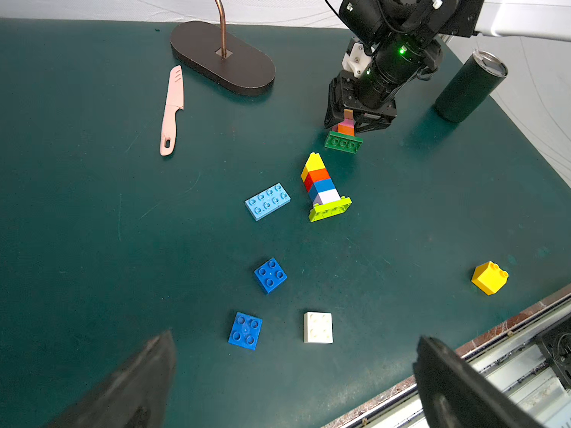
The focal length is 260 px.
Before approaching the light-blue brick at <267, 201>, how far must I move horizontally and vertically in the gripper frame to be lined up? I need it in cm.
In the gripper frame, pointing the fingers straight at the light-blue brick at <267, 201> calls for a shift of 4.2 cm left and 7.8 cm down.
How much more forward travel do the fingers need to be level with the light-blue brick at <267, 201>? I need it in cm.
28.8 cm.
